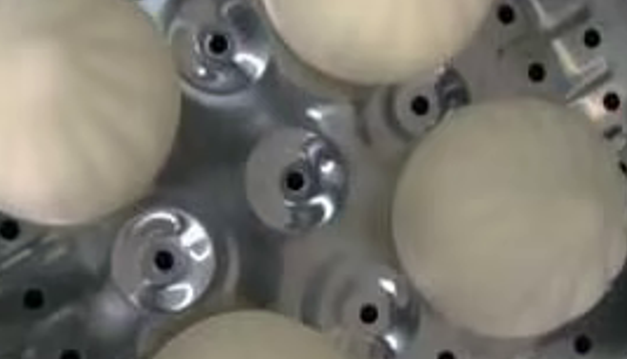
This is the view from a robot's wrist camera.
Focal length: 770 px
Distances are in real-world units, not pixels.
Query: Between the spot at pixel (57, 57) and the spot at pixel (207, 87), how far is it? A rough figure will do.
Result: I get 6 cm.
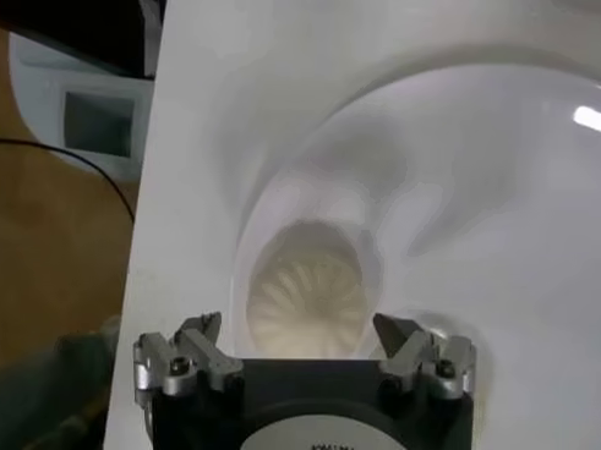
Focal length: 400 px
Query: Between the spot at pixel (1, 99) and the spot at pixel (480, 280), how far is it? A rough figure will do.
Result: I get 143 cm.
